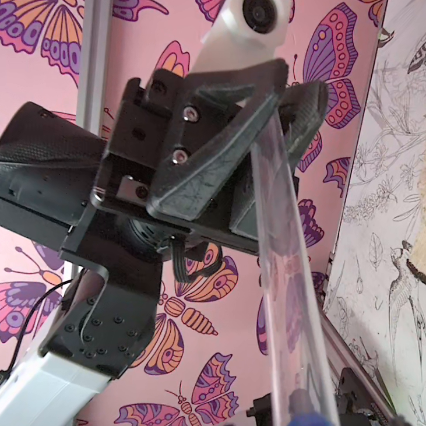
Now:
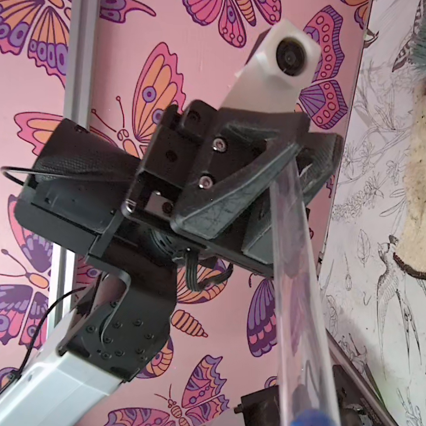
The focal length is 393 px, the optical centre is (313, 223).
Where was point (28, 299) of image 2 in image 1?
[41, 296]
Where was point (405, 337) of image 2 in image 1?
[418, 345]
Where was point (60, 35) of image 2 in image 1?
[73, 34]
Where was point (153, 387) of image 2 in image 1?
[163, 383]
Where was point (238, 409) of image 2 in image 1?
[250, 413]
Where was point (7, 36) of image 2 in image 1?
[21, 35]
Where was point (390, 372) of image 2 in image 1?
[402, 379]
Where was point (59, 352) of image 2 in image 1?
moved
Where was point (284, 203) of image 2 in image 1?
moved
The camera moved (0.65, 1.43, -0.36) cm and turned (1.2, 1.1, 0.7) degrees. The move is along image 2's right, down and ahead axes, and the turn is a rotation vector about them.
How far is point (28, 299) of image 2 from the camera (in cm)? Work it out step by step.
In image 1: (41, 296)
Lens distortion: small, but non-square pixels can throw off triangulation
Estimated depth ≈ 60.9 cm
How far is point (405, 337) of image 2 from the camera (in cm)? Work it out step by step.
In image 1: (418, 345)
Lens distortion: small, but non-square pixels can throw off triangulation
Estimated depth ≈ 43.1 cm
